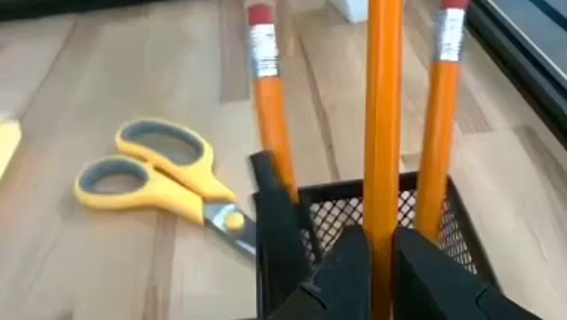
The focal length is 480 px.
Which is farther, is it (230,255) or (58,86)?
(58,86)

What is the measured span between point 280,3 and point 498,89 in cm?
23.7

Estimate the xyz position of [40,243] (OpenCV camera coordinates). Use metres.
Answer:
(-0.129, 0.045, 0.274)

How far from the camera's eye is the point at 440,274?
7.8cm

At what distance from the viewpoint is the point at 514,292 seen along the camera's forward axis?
0.674 ft

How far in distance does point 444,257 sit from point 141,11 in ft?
1.557

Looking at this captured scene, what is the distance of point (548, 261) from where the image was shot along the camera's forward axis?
21.4 cm

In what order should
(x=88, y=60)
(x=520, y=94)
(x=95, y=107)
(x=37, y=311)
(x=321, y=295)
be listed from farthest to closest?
(x=88, y=60)
(x=95, y=107)
(x=520, y=94)
(x=37, y=311)
(x=321, y=295)

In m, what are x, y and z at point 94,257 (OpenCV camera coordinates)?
(-0.097, 0.050, 0.261)

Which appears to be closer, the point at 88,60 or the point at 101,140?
the point at 101,140

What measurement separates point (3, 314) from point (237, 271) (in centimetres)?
11.0

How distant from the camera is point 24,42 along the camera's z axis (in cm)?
47.4

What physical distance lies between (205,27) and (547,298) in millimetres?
362

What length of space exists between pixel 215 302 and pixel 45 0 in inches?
15.95

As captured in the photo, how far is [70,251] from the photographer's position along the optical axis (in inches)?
10.49

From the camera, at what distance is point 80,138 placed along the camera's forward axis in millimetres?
344

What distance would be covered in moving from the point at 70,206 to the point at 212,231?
91mm

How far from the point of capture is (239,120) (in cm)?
33.6

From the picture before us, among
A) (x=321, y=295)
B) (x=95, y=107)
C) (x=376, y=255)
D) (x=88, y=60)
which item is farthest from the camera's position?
(x=88, y=60)

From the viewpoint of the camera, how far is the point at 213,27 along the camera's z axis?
0.450 m

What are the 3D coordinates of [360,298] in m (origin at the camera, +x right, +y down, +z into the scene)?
(0.012, 0.021, 0.071)

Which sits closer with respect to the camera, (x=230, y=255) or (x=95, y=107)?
(x=230, y=255)

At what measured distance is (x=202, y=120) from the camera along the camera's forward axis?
341mm
